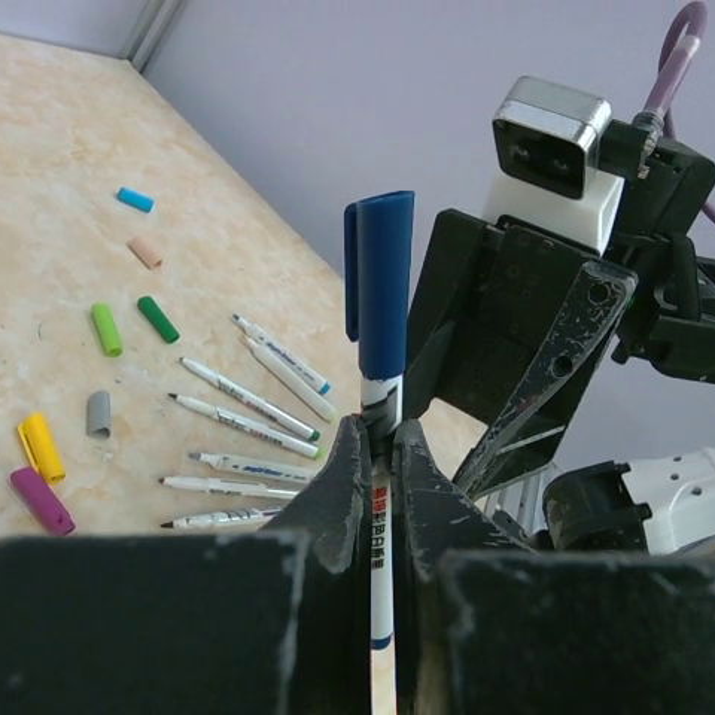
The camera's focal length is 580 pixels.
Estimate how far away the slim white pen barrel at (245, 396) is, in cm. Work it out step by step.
Physical span ≈ 12.5 cm
Endpoints: (181, 359), (315, 438)
Span in the image = √((315 - 181)² + (438 - 359)²) = 156 px
Depth = focal length × physical span / span in the image = 580 × 12.5 / 156 = 46.5 cm
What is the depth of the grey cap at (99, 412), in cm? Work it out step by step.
Physical span ≈ 3.0 cm
Endpoints: (99, 391), (99, 437)
Span in the image = 437 - 391 = 46 px
Depth = focal length × physical span / span in the image = 580 × 3.0 / 46 = 37.8 cm
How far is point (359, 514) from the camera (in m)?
0.09
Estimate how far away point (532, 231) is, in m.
0.26
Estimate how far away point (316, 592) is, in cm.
4.3
